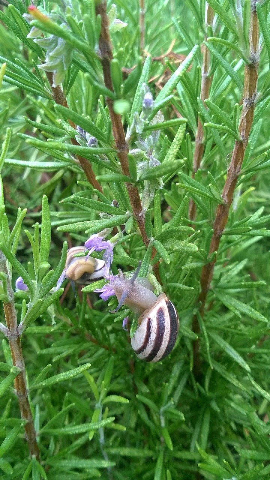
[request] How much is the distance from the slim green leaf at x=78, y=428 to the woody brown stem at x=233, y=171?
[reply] 10.7 cm
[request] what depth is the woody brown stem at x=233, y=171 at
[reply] 13.5 cm
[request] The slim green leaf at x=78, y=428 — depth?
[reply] 14.4 cm
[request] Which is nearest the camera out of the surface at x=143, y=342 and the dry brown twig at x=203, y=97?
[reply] The surface at x=143, y=342
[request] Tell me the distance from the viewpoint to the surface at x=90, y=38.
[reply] 9.0 cm
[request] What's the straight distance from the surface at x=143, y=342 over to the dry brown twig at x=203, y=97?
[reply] 10.2 cm
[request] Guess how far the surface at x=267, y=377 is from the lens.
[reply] 20.1 cm
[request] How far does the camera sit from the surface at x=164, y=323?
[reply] 12.9 cm
